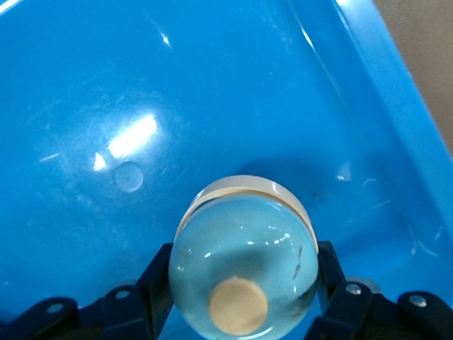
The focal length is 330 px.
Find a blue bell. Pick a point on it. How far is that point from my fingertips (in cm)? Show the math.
Where the fingertips would meet: at (246, 256), depth ≈ 16.4 cm
Blue bell: at (244, 267), depth ≈ 11.7 cm
Ahead = object depth − fingertip depth = 11.7 − 16.4 = -4.7 cm
Right of the fingertips ≈ 0.2 cm
Down from the fingertips ≈ -1.3 cm
Distance = √(ahead² + right² + down²) = √((-4.7)² + 0.2² + (-1.3)²) = 4.9 cm
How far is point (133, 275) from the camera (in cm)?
18.5
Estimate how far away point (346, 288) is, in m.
0.112
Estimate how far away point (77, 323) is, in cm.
10.4
